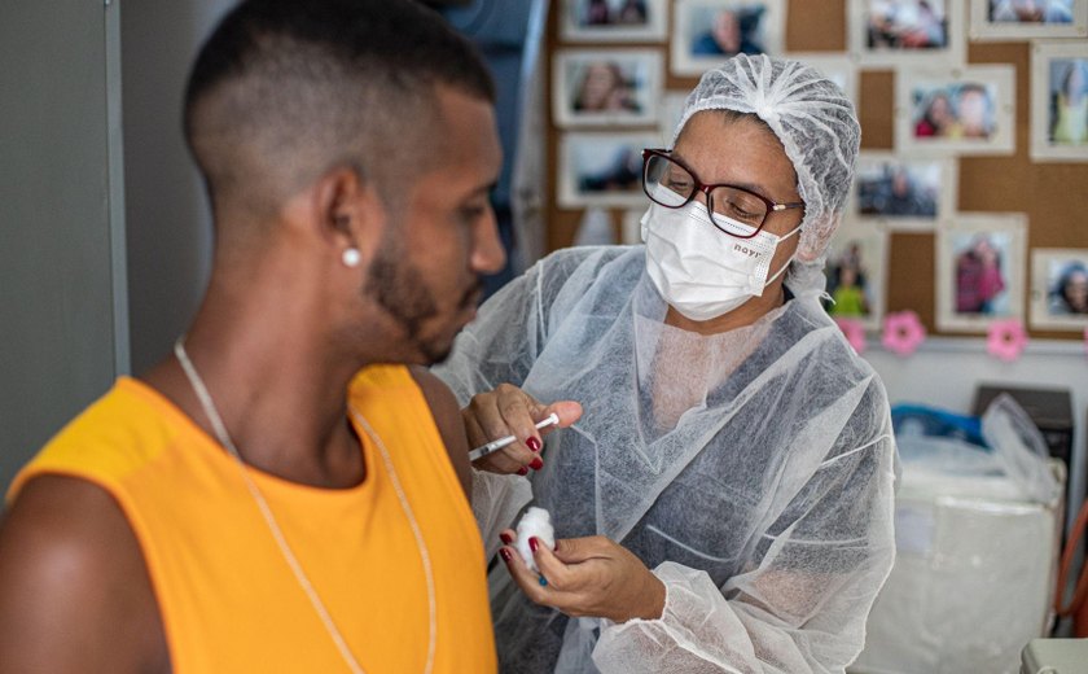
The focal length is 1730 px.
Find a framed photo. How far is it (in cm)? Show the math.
Pixel: (956, 110)
Endpoints: (895, 114), (1014, 108)
Size in pixels = sqrt((1014 - 895)**2 + (114 - 108)**2) = 119 px
Actual size ~ 17.0 cm
Depth = focal length * actual size / size in pixels = 1730 * 17.0 / 119 = 247.1 cm
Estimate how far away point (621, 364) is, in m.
1.546
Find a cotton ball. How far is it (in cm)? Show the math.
Pixel: (538, 530)
Endpoints: (530, 569), (539, 508)
Size in pixels = sqrt((539 - 530)**2 + (569 - 508)**2) = 62 px
Actual size ~ 4.6 cm
Depth = focal length * actual size / size in pixels = 1730 * 4.6 / 62 = 128.4 cm
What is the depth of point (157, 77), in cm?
191.8
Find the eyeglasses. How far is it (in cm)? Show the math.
Pixel: (718, 197)
Endpoints: (643, 170), (802, 208)
Size in pixels = sqrt((802 - 643)**2 + (208 - 170)**2) = 163 px
Actual size ~ 14.1 cm
Depth = focal length * actual size / size in pixels = 1730 * 14.1 / 163 = 149.7 cm
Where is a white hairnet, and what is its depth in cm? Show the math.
Pixel: (797, 127)
Endpoints: (737, 57), (843, 205)
Size in pixels = sqrt((843 - 737)**2 + (205 - 57)**2) = 182 px
Actual size ~ 15.8 cm
Depth = focal length * actual size / size in pixels = 1730 * 15.8 / 182 = 150.2 cm
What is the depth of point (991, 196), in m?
2.470
